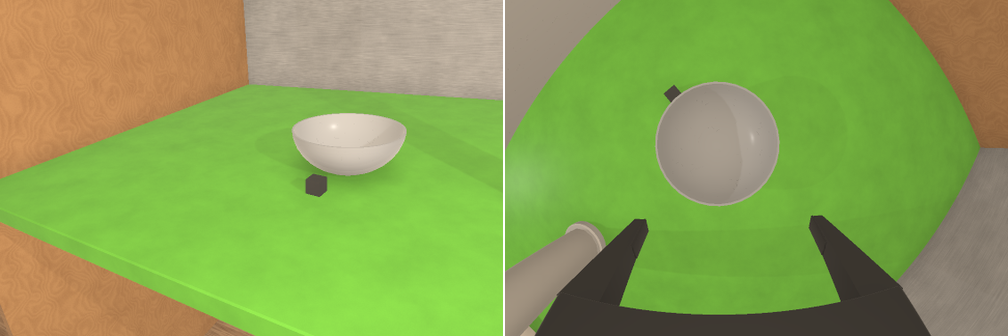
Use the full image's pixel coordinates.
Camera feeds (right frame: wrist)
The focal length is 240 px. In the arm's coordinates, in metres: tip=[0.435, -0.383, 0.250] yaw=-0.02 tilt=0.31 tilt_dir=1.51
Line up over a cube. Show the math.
Cube: at (671, 93)
Spot straight below the gripper: (725, 171)
Error right in the image ≈ -0.083 m
Error up in the image ≈ 0.128 m
Image right, in the arm's axes = (cos(yaw), sin(yaw)) = (cos(-0.02), sin(-0.02)) = (1.000, -0.020)
Image up, in the arm's axes = (-sin(yaw), cos(yaw)) = (0.020, 1.000)
Move = error right × image right + error up × image up = -0.083 × (1.000, -0.020) + 0.128 × (0.020, 1.000) = (-0.080, 0.130) m
Target = tip + move = (0.435, -0.383) + (-0.080, 0.130) = (0.355, -0.253) m
Distance to move = √((-0.080)² + 0.130²) = 0.153 m
Lined up to begin with (within 0.02 m)? 0.153 ≥ 0.02, so no
